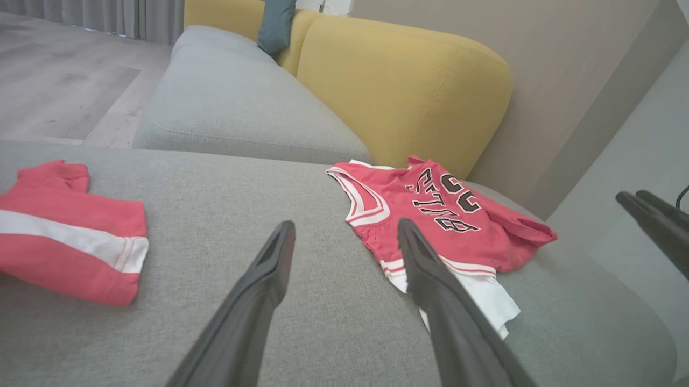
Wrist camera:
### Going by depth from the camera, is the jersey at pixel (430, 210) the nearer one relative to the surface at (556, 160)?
yes

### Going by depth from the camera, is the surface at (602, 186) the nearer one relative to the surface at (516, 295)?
no

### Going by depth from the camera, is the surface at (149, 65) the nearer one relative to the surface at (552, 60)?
no

